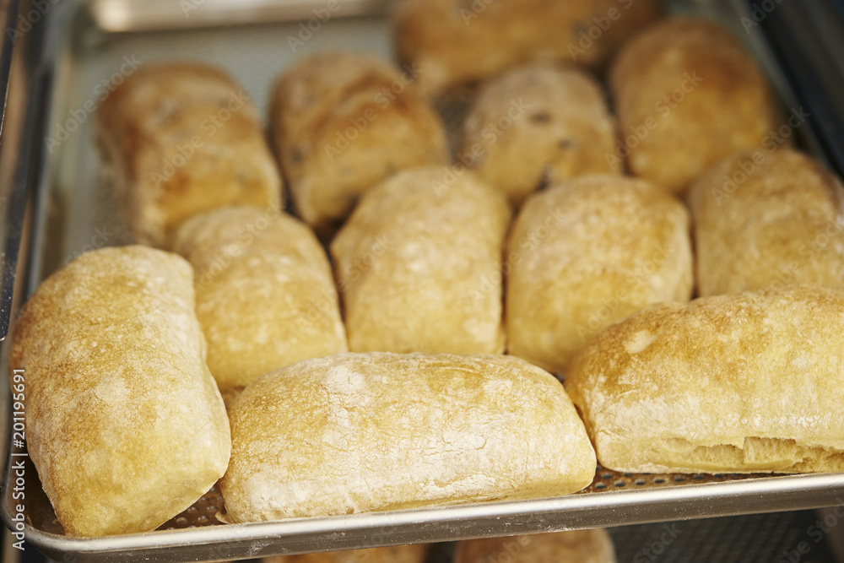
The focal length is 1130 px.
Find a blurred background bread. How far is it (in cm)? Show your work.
Position in the image: (590, 262)
Opposite edges: (507, 332), (673, 197)
Size in pixels = √((673 - 507)² + (332 - 197)²) = 214 px
True size ≈ 9.5 cm
Depth = focal length × true size / size in pixels = 1130 × 9.5 / 214 = 50.2 cm
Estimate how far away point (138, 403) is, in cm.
41.4
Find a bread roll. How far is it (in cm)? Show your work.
Position in the image: (400, 436)
Opposite edges: (233, 446), (582, 426)
Size in pixels = √((582 - 233)² + (446 - 426)²) = 350 px
True size ≈ 13.1 cm
Depth = focal length × true size / size in pixels = 1130 × 13.1 / 350 = 42.3 cm
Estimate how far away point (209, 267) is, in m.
0.499
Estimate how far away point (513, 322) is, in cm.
50.2
